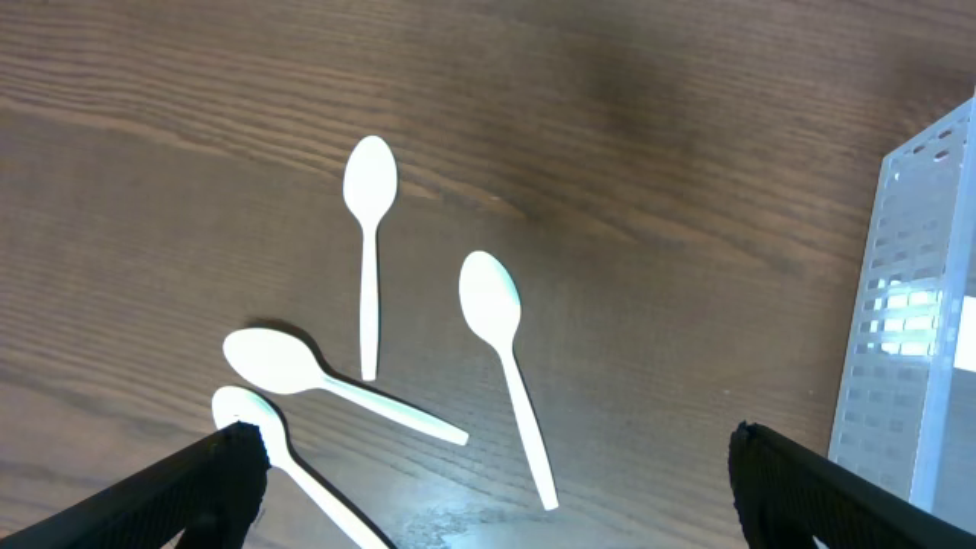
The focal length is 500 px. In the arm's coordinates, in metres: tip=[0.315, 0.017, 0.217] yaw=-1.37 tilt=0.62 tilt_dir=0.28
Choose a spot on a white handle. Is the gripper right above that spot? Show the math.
White handle: at (526, 421)
Spot straight below the gripper: (508, 386)
Error right in the picture ≈ 0.012 m
Error up in the picture ≈ -0.022 m
Picture right, in the arm's axes = (cos(yaw), sin(yaw)) = (cos(-1.37), sin(-1.37)) = (0.199, -0.980)
Picture up, in the arm's axes = (-sin(yaw), cos(yaw)) = (0.980, 0.199)
Move = error right × picture right + error up × picture up = 0.012 × (0.199, -0.980) + (-0.022) × (0.980, 0.199) = (-0.019, -0.016) m
New position = tip + move = (0.315, 0.017) + (-0.019, -0.016) = (0.296, 0.001) m
Distance to move = √((-0.019)² + (-0.016)²) = 0.025 m
Lined up (within 0.02 m)? 0.025 ≥ 0.02, so no
